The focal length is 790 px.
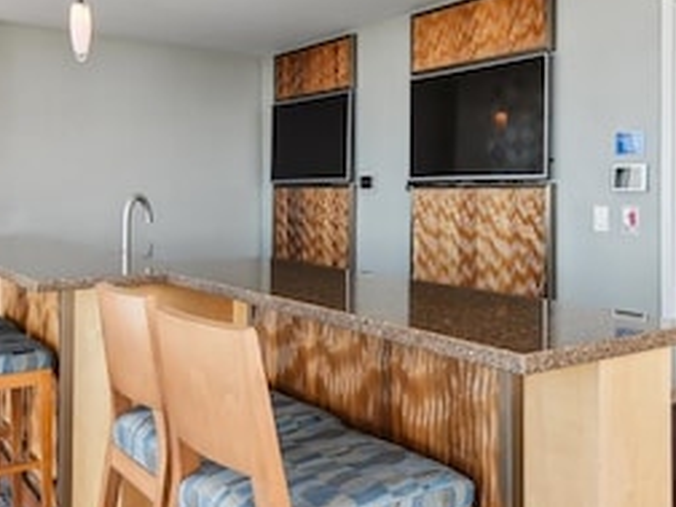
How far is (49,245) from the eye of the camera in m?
3.58

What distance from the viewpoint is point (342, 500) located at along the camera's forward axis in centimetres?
140

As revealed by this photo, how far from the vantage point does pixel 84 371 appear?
2.53 meters

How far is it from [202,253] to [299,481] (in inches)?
192

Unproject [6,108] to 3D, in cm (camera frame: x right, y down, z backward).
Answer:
(-223, -100, -532)

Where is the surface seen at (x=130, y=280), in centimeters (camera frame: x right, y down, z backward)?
(-60, 7, -235)

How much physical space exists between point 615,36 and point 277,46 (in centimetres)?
304

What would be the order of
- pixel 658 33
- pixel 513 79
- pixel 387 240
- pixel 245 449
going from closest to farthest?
pixel 245 449
pixel 658 33
pixel 513 79
pixel 387 240

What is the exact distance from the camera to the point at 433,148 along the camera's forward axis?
4.63 metres

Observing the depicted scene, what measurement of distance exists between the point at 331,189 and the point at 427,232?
1140 mm

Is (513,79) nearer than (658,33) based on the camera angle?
No

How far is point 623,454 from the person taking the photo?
1.36 metres

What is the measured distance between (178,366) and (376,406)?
23.4 inches

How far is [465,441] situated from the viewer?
162cm

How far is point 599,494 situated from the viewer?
4.39 feet

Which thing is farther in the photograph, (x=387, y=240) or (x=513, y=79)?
(x=387, y=240)

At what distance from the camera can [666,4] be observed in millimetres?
3220

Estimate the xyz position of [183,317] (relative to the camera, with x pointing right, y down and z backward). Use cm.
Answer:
(-27, 11, -143)

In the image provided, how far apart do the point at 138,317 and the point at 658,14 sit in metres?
2.67

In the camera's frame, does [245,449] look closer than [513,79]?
Yes

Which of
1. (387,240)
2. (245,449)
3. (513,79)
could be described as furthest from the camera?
(387,240)

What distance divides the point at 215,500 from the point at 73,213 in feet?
15.0

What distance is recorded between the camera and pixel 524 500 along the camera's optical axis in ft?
4.88
